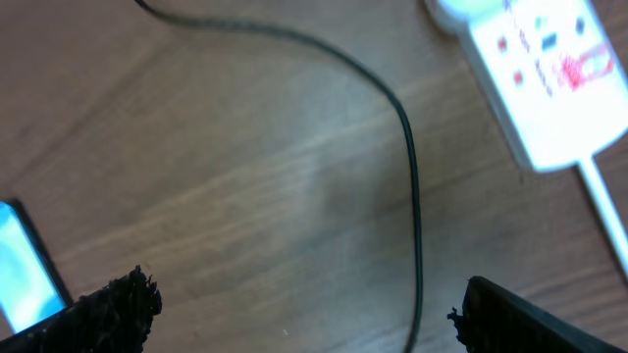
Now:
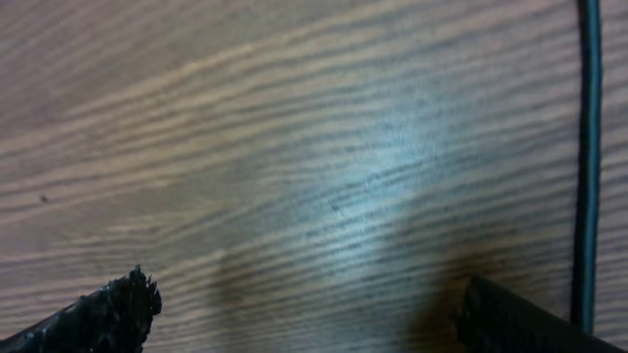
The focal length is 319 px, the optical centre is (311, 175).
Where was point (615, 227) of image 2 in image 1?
[429, 238]
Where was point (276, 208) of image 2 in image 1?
[286, 251]
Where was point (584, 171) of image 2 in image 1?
[416, 217]
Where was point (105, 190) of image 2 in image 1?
[186, 256]
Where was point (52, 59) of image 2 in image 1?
[117, 181]
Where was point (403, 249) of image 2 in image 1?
[349, 260]
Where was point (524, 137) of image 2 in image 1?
[392, 205]
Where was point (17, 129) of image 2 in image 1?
[110, 228]
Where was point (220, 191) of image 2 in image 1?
[254, 247]
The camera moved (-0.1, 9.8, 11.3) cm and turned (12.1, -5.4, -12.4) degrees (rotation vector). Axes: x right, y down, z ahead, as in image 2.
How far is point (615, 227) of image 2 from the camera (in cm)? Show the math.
Same point in image 1: (429, 238)
Lens distortion: small
Corrected for the turn = (429, 238) rotated by (-12.1, 5.4, 12.4) degrees = (449, 347)
Disparity in x = 449 - 615 = -166 px
Pixels from centre = 449 - 311 = 138 px
Depth = (focal length * move right - pixels from centre * move ahead) / disparity = (319 * (-0.1) - 138 * 11.3) / (-166) = (-31.9 - 1559.4) / (-166) = -1591.3 / (-166) = 9.6 cm
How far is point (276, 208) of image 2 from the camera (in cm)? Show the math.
Same point in image 1: (286, 251)
Lens distortion: small
Corrected for the turn = (286, 251) rotated by (-12.1, 5.4, 12.4) degrees = (291, 321)
Disparity in y = 321 - 208 = 113 px
Pixels from centre = 321 - 175 = 146 px
Depth = (focal length * move down - pixels from centre * move ahead) / disparity = (319 * 9.8 - 146 * 11.3) / 113 = (3126.2 - 1649.8) / 113 = 1476.4 / 113 = 13.1 cm
